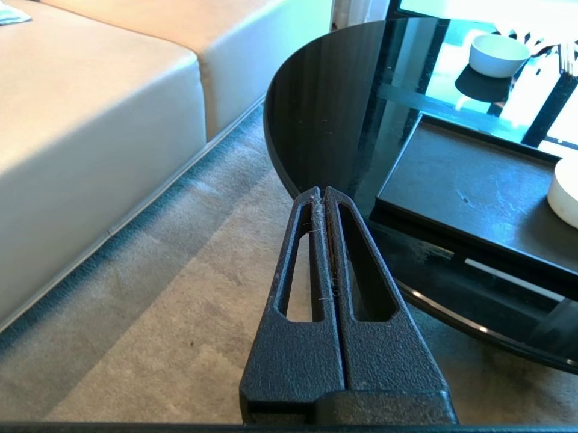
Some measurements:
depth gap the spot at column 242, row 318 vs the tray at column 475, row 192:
33.8 cm
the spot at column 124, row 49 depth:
87.9 cm
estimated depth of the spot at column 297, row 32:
135.1 cm
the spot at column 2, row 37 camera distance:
85.2 cm
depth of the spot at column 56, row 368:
79.3 cm
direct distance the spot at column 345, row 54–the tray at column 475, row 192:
46.0 cm
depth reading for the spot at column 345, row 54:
85.8 cm
